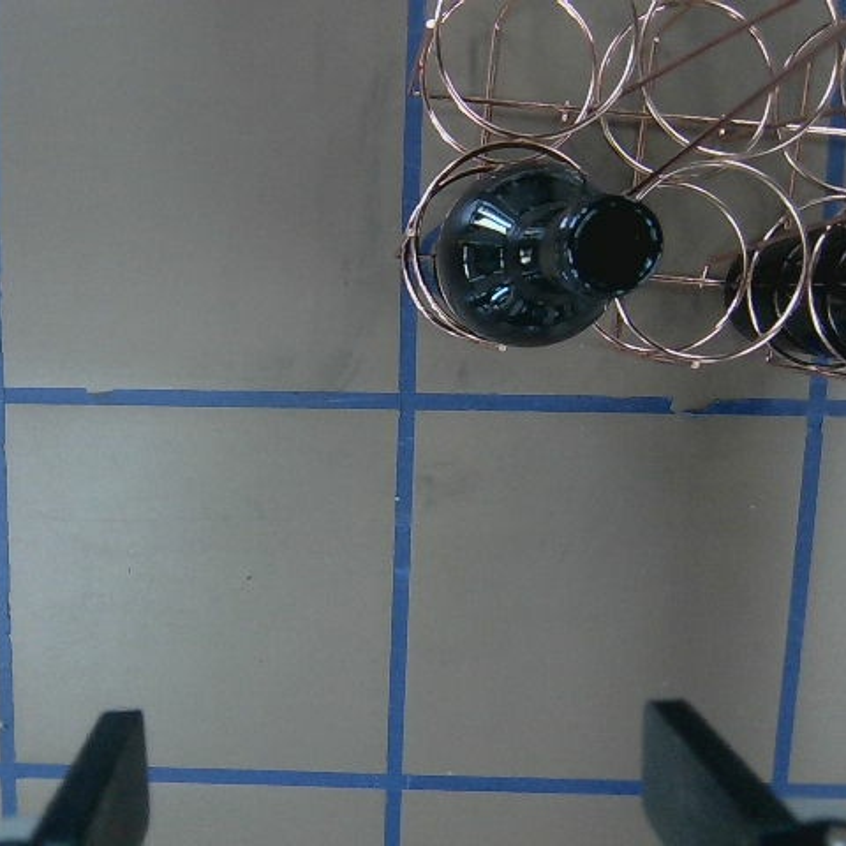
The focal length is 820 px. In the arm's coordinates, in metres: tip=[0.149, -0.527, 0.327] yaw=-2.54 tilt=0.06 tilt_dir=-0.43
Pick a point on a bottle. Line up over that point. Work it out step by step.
Bottle: at (538, 247)
Going straight down, the gripper lands at: (366, 484)
Offset right in the image ~ 0.054 m
Offset up in the image ~ 0.106 m
Image right, in the arm's axes = (cos(yaw), sin(yaw)) = (cos(-2.54), sin(-2.54)) = (-0.824, -0.566)
Image up, in the arm's axes = (-sin(yaw), cos(yaw)) = (0.566, -0.824)
Move = offset right * image right + offset up * image up = 0.054 * (-0.824, -0.566) + 0.106 * (0.566, -0.824) = (0.015, -0.118) m
Target = tip + move = (0.149, -0.527) + (0.015, -0.118) = (0.164, -0.645) m
Length of the move = sqrt(0.015**2 + (-0.118)**2) = 0.119 m
Lined up already (within 0.02 m)? 0.119 >= 0.02, so no
